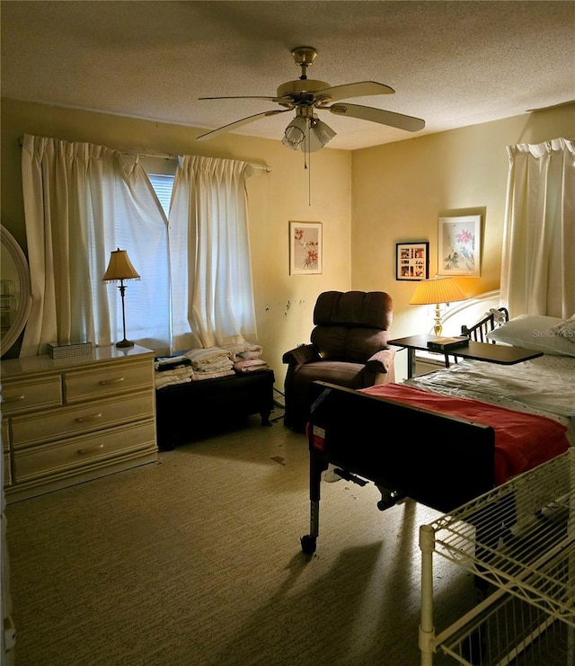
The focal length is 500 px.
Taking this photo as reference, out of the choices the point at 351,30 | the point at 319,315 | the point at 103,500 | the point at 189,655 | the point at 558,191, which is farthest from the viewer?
the point at 319,315

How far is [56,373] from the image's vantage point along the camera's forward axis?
3.12m

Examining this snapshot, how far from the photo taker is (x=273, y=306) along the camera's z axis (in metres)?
4.92

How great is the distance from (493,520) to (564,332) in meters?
2.10

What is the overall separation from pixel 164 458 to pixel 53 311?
131 centimetres

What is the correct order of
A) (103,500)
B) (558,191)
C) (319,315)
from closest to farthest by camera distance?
(103,500) → (558,191) → (319,315)

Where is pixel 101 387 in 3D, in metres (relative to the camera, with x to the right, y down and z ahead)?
(-1.23, 0.36, 3.32)

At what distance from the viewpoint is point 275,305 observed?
16.2ft

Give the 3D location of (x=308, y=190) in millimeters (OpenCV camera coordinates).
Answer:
(211, -1417, 5023)

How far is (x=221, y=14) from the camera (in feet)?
7.22

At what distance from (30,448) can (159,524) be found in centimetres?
96

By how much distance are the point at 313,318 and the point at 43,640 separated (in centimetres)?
351

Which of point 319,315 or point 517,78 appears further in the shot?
point 319,315

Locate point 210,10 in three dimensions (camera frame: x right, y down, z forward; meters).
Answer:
(-0.33, -1.38, 2.16)

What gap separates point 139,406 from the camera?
11.5 ft

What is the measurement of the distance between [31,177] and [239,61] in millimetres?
1665

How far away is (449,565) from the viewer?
7.80 ft

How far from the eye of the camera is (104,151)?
3721 millimetres

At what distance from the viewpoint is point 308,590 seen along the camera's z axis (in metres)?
2.21

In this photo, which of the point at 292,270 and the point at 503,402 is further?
the point at 292,270

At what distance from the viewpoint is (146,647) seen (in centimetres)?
191

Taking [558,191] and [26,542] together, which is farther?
[558,191]

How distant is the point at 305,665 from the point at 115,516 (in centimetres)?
149
